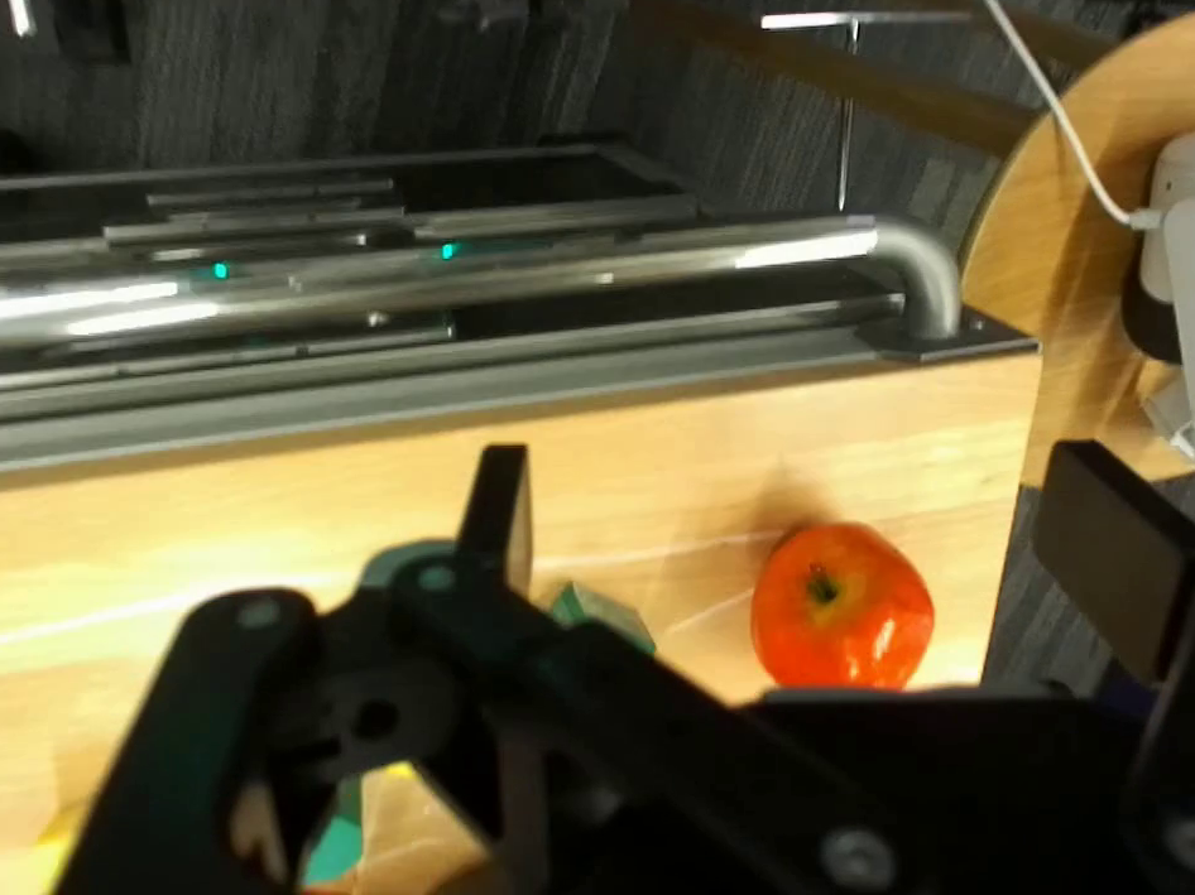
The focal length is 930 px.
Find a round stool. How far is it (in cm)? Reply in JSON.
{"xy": [1090, 239], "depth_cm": 51.9}
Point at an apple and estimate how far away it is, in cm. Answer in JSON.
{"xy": [841, 606], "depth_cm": 37.3}
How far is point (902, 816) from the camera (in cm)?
7.9
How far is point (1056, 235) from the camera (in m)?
0.51
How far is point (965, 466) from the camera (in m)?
0.43
